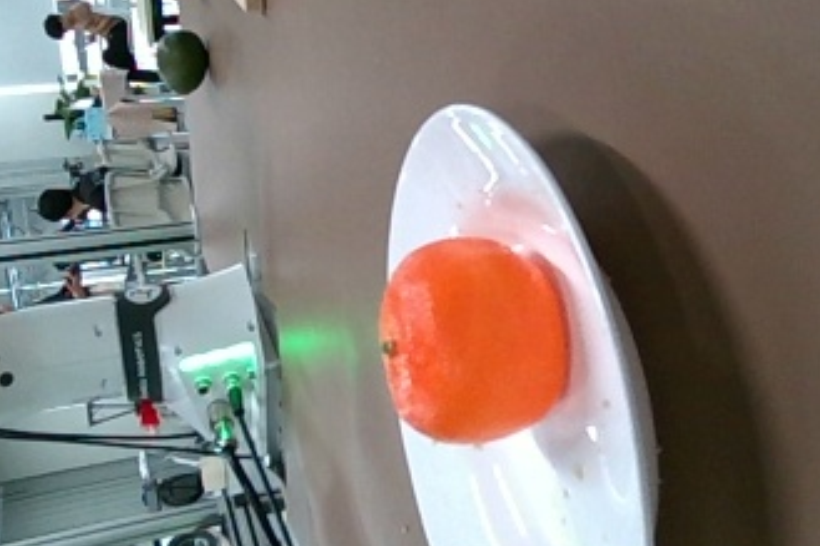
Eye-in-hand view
width of the orange @ column 472, row 307? Tell me briefly.
Close to 0.065 meters.

Work out how far the plate @ column 537, row 517 is from the camera's viewpoint. Tell me briefly.
Estimated at 0.382 meters.

Guess how far the orange @ column 472, row 307 is from the lens. Tell me briefly.
About 0.323 meters.

